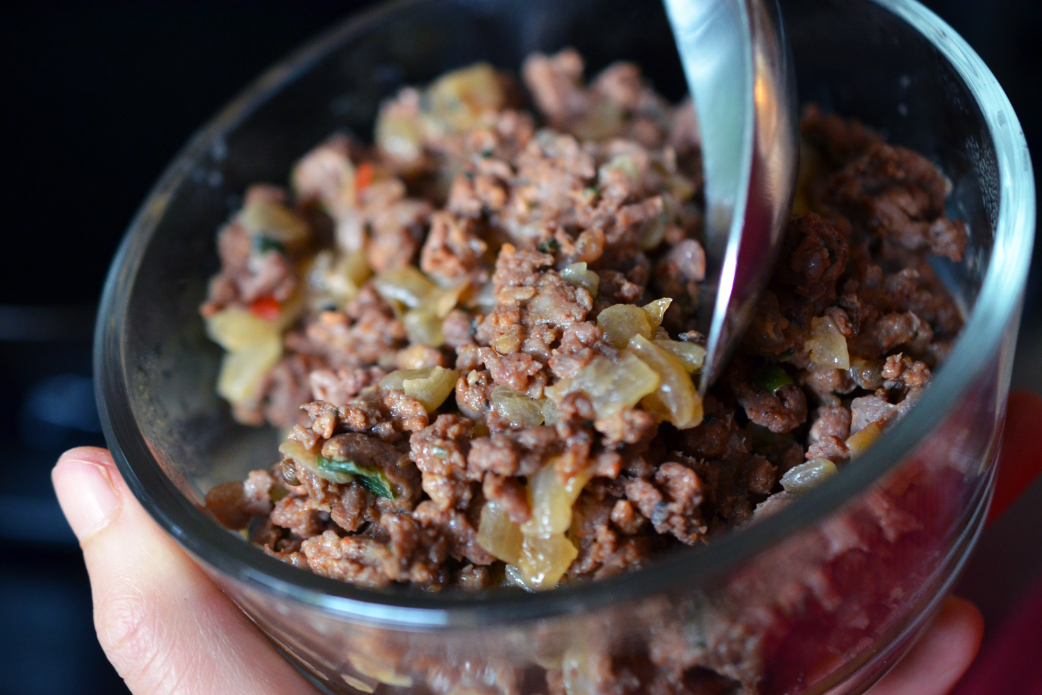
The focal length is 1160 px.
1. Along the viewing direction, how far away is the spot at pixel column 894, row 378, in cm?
roughly 17.6 cm
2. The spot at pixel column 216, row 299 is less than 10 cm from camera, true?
no
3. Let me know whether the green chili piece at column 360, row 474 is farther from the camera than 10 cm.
yes
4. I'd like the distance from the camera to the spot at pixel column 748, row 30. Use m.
roughly 0.178 m
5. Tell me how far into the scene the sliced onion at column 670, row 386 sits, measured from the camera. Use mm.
roughly 163 mm
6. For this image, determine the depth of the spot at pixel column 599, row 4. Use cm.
roughly 25.1 cm
